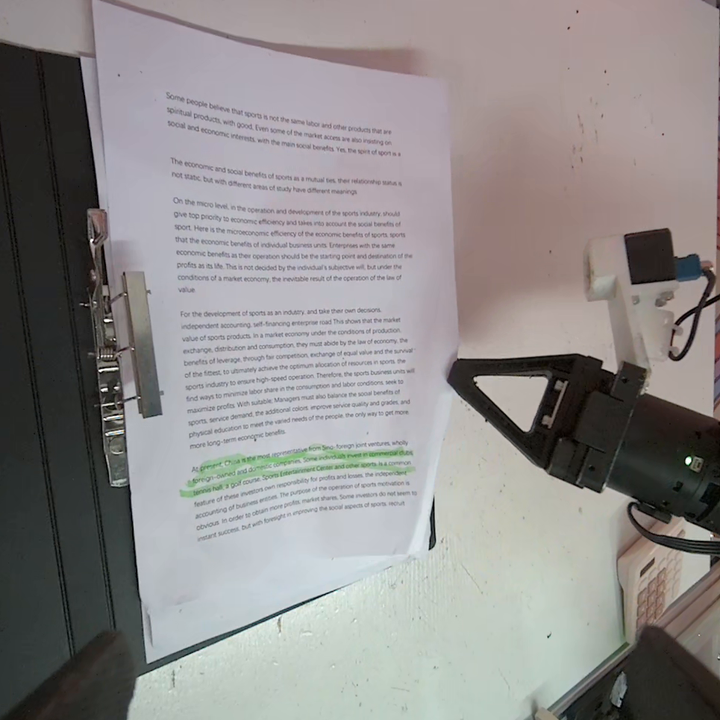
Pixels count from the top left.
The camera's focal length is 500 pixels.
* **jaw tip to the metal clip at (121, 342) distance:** 227 mm
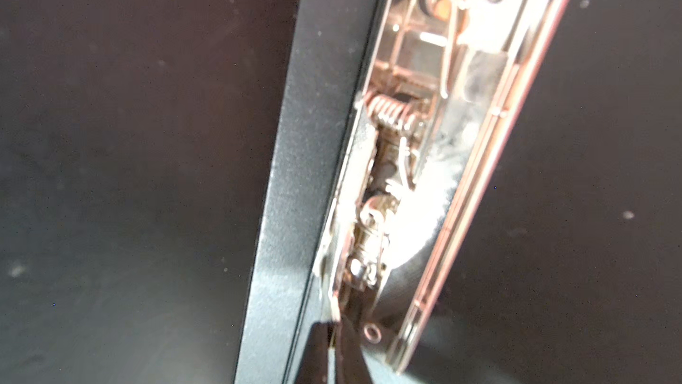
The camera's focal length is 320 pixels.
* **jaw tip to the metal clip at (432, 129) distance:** 65 mm
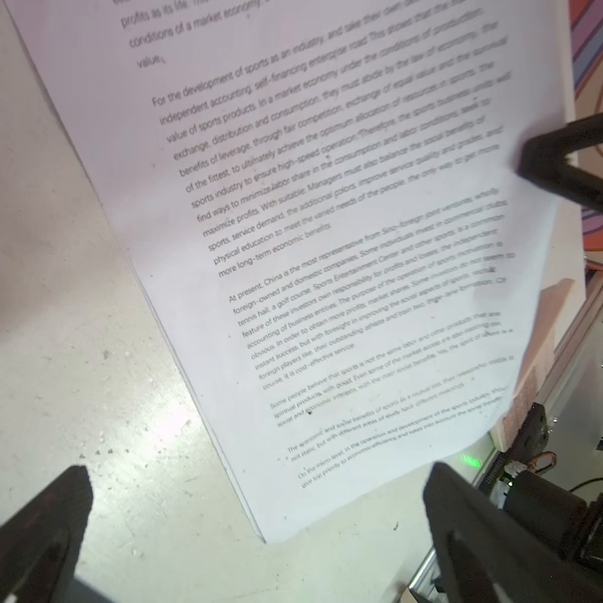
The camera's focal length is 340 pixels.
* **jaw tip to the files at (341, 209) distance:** 134 mm
